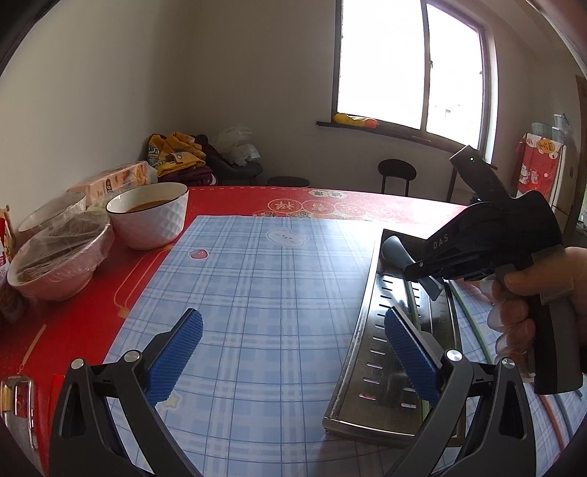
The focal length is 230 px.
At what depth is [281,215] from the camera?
17.13 inches

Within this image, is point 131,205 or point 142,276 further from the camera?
point 131,205

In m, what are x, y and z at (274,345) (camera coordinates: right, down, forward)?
(-0.015, 0.089, 0.185)

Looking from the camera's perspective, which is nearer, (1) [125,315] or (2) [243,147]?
(1) [125,315]

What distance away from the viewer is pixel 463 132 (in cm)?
125.1

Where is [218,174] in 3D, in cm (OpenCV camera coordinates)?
(-32.5, -30.6, 92.8)

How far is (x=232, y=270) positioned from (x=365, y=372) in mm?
192

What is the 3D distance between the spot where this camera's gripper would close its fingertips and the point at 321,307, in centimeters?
10.8

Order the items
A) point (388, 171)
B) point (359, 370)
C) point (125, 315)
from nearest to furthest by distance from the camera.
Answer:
point (359, 370)
point (125, 315)
point (388, 171)

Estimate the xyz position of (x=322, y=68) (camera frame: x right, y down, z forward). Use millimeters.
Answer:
(174, -988, 983)

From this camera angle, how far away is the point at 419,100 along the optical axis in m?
1.154

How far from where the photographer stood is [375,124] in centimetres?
111.7

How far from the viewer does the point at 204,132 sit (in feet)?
3.672

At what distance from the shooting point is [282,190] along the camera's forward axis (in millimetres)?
573

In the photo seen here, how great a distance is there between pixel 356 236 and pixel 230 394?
30.9 centimetres

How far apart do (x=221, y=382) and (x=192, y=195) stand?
48.2cm

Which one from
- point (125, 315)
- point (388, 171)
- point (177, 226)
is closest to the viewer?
point (125, 315)

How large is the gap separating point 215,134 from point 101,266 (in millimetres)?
1109

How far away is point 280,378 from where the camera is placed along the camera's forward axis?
0.156 m

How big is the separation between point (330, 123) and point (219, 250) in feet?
3.656

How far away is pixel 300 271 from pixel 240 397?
172mm

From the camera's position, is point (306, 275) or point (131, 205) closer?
point (306, 275)

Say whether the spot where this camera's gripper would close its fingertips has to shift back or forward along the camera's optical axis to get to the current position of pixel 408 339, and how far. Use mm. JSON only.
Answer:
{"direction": "back", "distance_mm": 51}

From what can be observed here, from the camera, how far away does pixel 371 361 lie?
16.9cm

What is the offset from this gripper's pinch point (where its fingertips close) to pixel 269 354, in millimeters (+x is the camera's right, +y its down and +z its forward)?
(-19, 59, 46)

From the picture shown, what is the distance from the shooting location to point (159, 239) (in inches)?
11.61

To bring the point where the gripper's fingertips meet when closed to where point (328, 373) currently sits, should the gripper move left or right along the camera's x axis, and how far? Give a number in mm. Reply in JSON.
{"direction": "right", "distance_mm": 31}
